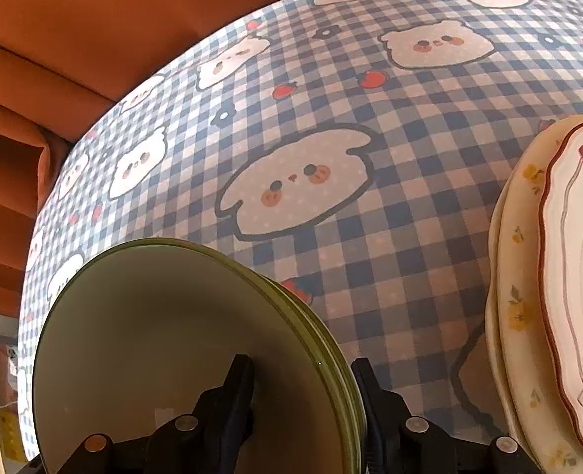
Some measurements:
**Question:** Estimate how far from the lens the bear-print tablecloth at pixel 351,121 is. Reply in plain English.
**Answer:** The depth is 0.214 meters.

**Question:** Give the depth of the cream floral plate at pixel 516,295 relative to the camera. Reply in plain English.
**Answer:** Its depth is about 0.094 meters.

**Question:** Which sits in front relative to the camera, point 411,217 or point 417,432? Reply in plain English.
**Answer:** Going with point 417,432.

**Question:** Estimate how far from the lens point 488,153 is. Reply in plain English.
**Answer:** Looks like 0.162 meters.

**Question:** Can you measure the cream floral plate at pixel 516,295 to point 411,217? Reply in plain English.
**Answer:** 0.083 meters or so.

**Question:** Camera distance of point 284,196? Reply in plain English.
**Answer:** 0.212 meters, roughly.

